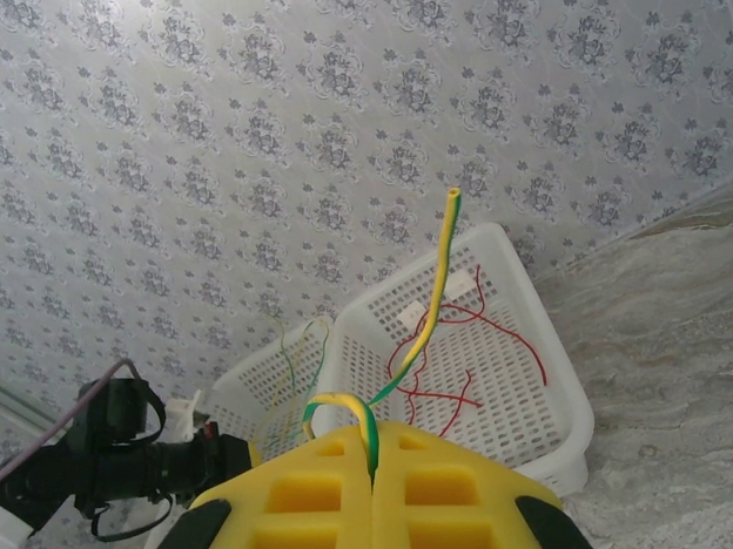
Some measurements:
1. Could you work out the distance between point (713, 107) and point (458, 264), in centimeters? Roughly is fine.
~33 cm
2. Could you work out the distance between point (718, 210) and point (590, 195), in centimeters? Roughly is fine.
~13 cm
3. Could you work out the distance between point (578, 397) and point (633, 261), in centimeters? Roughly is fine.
~27 cm
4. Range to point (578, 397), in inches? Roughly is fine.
Depth: 13 in.
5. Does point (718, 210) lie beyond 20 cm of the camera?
Yes
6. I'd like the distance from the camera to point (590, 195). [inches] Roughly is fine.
Looks like 22 in.
